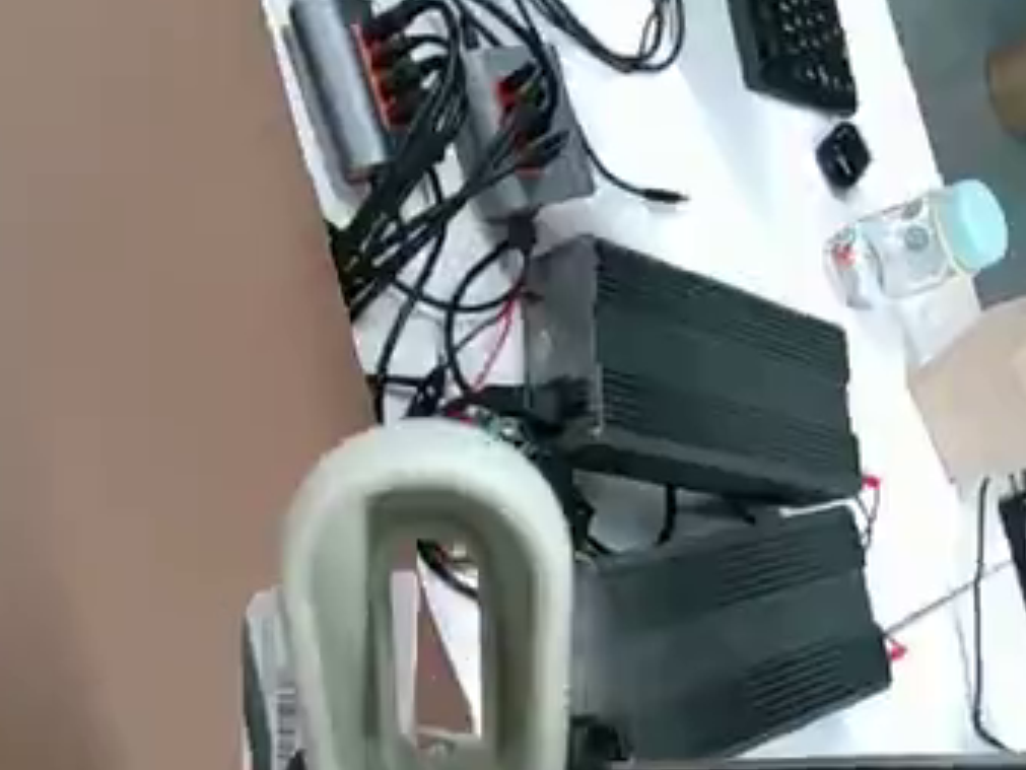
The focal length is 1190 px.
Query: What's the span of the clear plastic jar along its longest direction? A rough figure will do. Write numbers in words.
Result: Twelve centimetres.
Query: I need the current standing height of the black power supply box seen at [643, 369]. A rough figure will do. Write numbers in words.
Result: Five centimetres.
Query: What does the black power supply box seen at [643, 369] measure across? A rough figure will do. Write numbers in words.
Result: Twelve centimetres.
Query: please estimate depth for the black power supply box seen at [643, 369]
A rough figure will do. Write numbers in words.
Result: Sixty-four centimetres.
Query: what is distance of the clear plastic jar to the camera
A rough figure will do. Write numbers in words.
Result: Eighty-three centimetres.
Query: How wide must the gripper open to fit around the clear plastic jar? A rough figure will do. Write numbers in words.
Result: Six centimetres.
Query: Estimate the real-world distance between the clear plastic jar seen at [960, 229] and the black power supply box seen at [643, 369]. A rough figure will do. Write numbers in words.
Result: Thirty-three centimetres.
